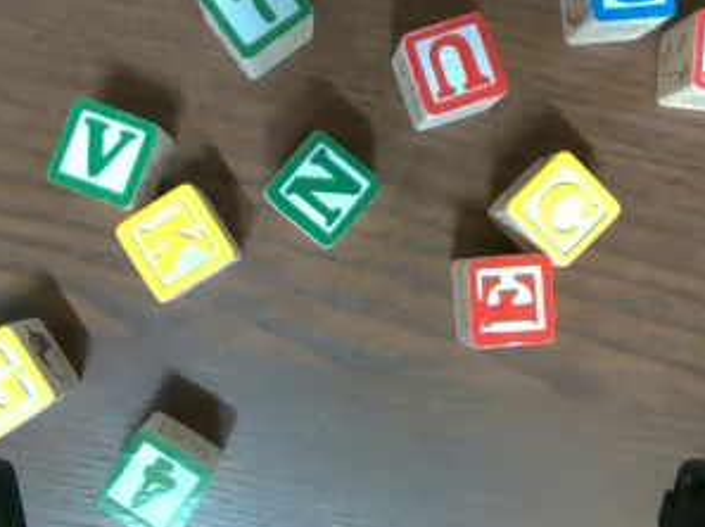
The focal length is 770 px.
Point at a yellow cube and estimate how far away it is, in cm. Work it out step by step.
Position in the image: (176, 240)
Edges: (138, 267), (216, 217)
Size in pixels = sqrt((216 - 138)**2 + (267 - 217)**2) = 93 px
True size ~ 3.1 cm
Depth = focal length * true size / size in pixels = 770 * 3.1 / 93 = 25.7 cm
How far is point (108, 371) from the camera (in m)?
0.285
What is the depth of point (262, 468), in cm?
28.7
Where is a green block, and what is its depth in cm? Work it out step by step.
Position in the image: (324, 188)
Edges: (293, 224), (353, 156)
Size in pixels = sqrt((353 - 293)**2 + (224 - 156)**2) = 91 px
True size ~ 3.0 cm
Depth = focal length * true size / size in pixels = 770 * 3.0 / 91 = 25.4 cm
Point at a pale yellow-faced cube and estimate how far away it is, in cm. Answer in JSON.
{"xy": [8, 376], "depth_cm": 25.4}
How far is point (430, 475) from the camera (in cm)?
28.9
